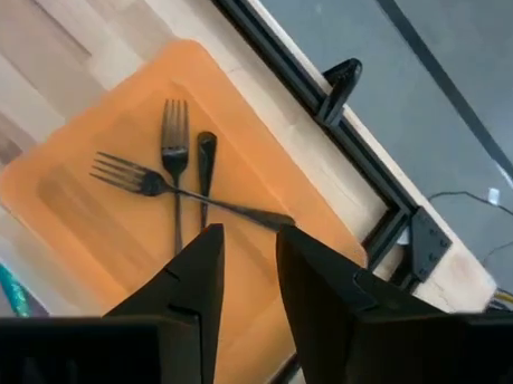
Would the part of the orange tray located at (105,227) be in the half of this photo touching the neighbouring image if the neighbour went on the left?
yes

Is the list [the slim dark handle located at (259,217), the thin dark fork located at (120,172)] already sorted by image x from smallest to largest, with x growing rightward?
no

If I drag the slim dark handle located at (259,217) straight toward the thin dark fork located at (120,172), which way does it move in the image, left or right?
left

